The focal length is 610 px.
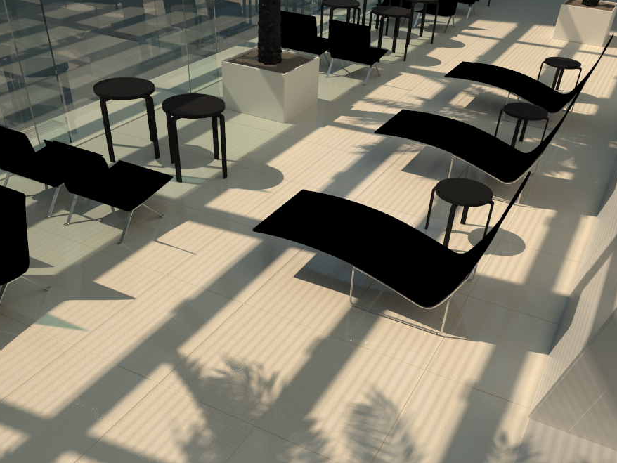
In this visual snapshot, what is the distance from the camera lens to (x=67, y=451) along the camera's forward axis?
377 cm

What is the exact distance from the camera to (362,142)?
8.37 m

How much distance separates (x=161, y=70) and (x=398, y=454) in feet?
22.2

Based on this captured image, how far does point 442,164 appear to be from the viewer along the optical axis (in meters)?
7.86

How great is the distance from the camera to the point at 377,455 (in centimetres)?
383

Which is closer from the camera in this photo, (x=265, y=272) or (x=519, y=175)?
(x=265, y=272)

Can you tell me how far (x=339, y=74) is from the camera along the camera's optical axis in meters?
10.8

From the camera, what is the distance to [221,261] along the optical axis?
576 cm

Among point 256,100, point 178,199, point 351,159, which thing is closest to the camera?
point 178,199

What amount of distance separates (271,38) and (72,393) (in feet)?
19.7

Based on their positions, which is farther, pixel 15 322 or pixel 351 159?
pixel 351 159

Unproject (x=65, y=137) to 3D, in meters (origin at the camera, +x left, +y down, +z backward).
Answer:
(2.68, -1.01, -7.08)

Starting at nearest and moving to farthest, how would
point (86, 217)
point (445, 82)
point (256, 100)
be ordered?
point (86, 217) → point (256, 100) → point (445, 82)

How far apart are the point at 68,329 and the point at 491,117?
691 centimetres

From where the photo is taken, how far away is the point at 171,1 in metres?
8.82

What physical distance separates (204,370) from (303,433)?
3.11 ft

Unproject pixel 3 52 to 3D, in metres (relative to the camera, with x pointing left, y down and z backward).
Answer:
(3.12, -1.79, -6.71)

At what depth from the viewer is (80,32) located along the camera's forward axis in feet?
24.8

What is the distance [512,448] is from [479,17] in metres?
12.9

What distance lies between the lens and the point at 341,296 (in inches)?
211

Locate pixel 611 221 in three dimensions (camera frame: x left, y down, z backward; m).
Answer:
(-2.76, -0.08, -5.66)

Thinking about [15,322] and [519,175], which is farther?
[519,175]

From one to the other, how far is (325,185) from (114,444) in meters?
4.14
